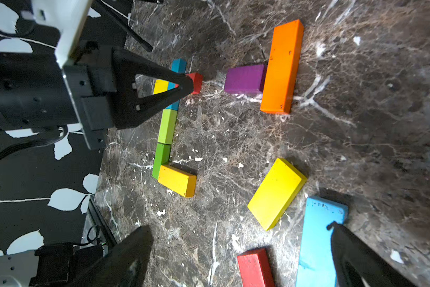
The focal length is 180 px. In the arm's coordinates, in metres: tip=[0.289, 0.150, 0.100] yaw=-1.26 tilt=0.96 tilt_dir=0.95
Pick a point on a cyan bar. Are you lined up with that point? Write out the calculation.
Cyan bar: at (318, 241)
Going straight down, the gripper lands at: (303, 213)
Gap right in the image ≈ 0.016 m
Gap up in the image ≈ -0.017 m
Image right, in the arm's axes = (cos(yaw), sin(yaw)) = (cos(-1.26), sin(-1.26)) = (0.306, -0.952)
Image up, in the arm's axes = (-sin(yaw), cos(yaw)) = (0.952, 0.306)
Move = gap right × image right + gap up × image up = 0.016 × (0.306, -0.952) + (-0.017) × (0.952, 0.306) = (-0.011, -0.020) m
Target = tip + move = (0.289, 0.150) + (-0.011, -0.020) = (0.278, 0.130) m
Length of the move = √((-0.011)² + (-0.020)²) = 0.023 m
Lined up (within 0.02 m)? 0.023 ≥ 0.02, so no
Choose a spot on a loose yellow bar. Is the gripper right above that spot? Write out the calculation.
Loose yellow bar: at (277, 192)
Going straight down, the gripper lands at: (303, 213)
Gap right in the image ≈ -0.018 m
Gap up in the image ≈ 0.017 m
Image right, in the arm's axes = (cos(yaw), sin(yaw)) = (cos(-1.26), sin(-1.26)) = (0.306, -0.952)
Image up, in the arm's axes = (-sin(yaw), cos(yaw)) = (0.952, 0.306)
Move = gap right × image right + gap up × image up = -0.018 × (0.306, -0.952) + 0.017 × (0.952, 0.306) = (0.011, 0.022) m
Target = tip + move = (0.289, 0.150) + (0.011, 0.022) = (0.300, 0.172) m
Length of the move = √(0.011² + 0.022²) = 0.025 m
Lined up (within 0.02 m)? 0.025 ≥ 0.02, so no
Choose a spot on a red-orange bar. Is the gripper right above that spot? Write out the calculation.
Red-orange bar: at (254, 267)
Going straight down, the gripper lands at: (303, 213)
Gap right in the image ≈ -0.049 m
Gap up in the image ≈ -0.051 m
Image right, in the arm's axes = (cos(yaw), sin(yaw)) = (cos(-1.26), sin(-1.26)) = (0.306, -0.952)
Image up, in the arm's axes = (-sin(yaw), cos(yaw)) = (0.952, 0.306)
Move = gap right × image right + gap up × image up = -0.049 × (0.306, -0.952) + (-0.051) × (0.952, 0.306) = (-0.064, 0.031) m
Target = tip + move = (0.289, 0.150) + (-0.064, 0.031) = (0.225, 0.181) m
Length of the move = √((-0.064)² + 0.031²) = 0.071 m
Lined up (within 0.02 m)? 0.071 ≥ 0.02, so no
